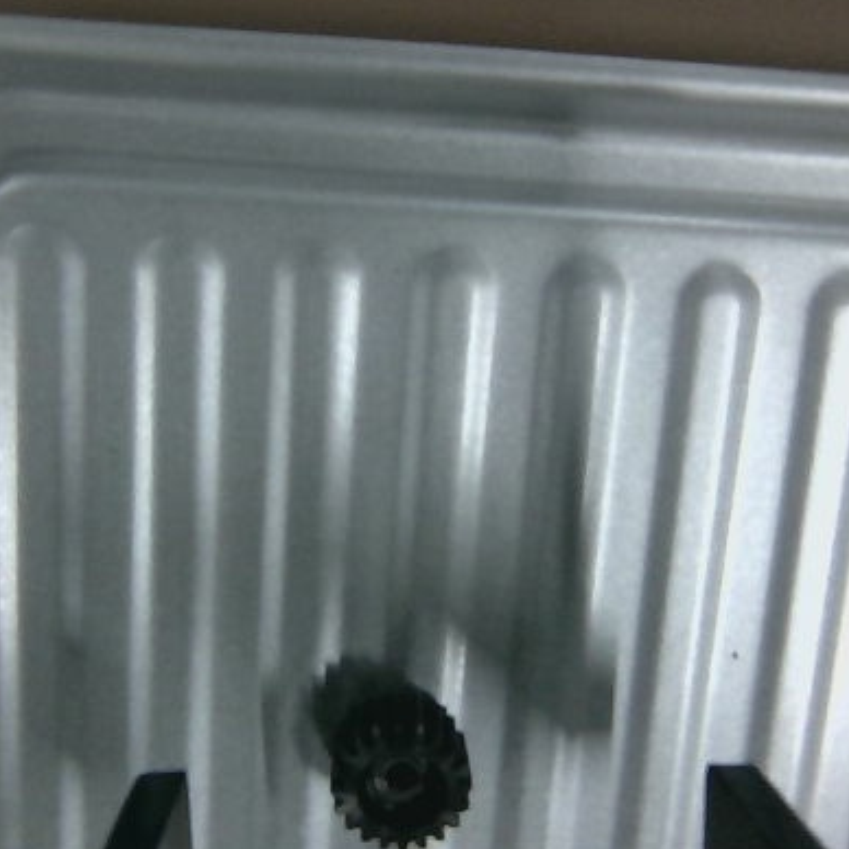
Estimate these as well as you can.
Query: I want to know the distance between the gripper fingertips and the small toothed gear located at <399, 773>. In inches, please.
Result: About 0.4 in from the small toothed gear located at <399, 773>.
